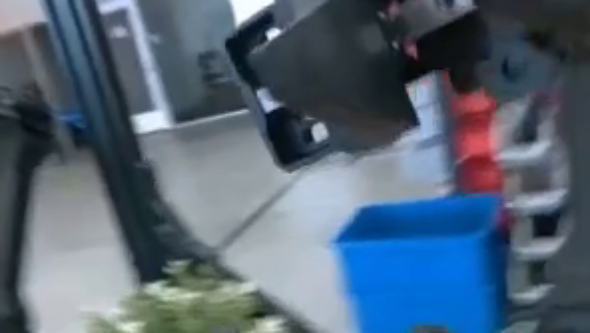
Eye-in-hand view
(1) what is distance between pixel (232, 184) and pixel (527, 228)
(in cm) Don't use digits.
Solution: three hundred thirteen centimetres
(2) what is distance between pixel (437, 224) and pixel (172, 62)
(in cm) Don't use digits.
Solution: three hundred sixty-six centimetres
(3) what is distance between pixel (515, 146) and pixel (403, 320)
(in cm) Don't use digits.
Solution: seventy-one centimetres
